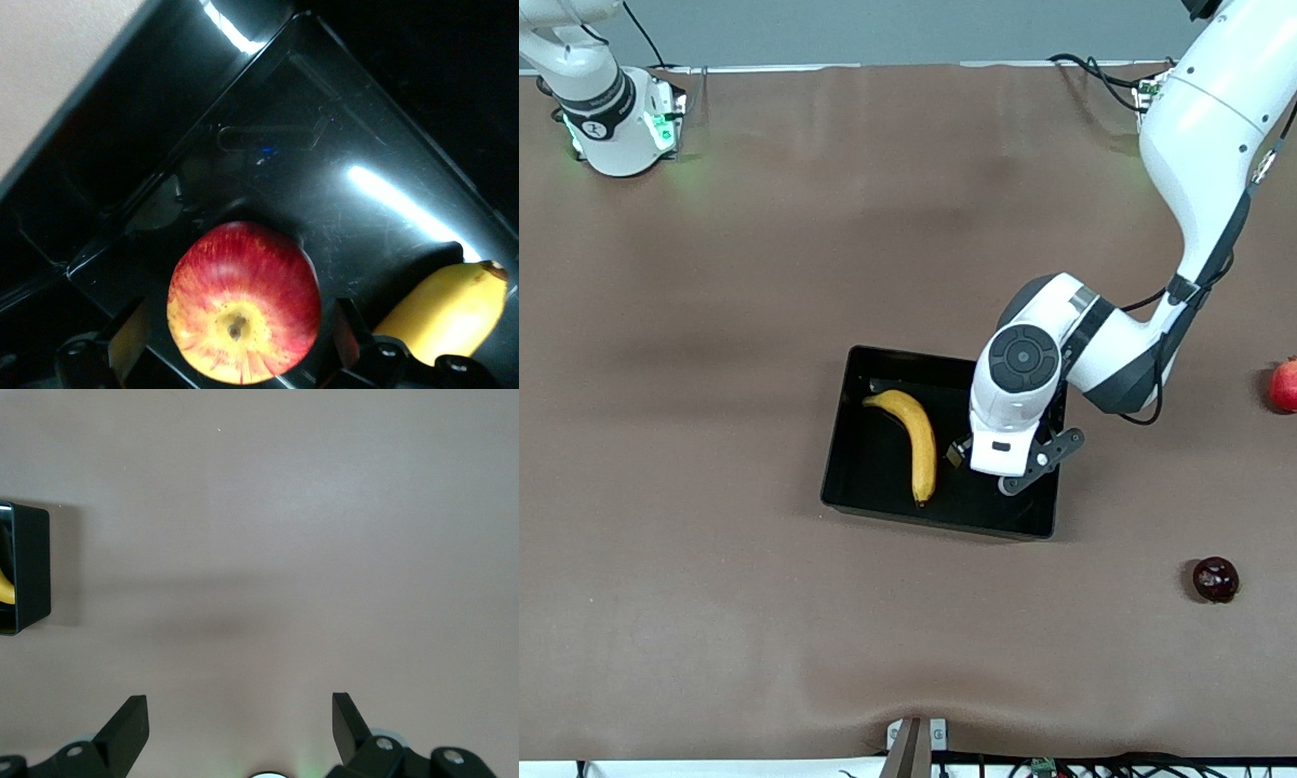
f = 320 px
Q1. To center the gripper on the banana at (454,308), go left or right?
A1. Easy: right.

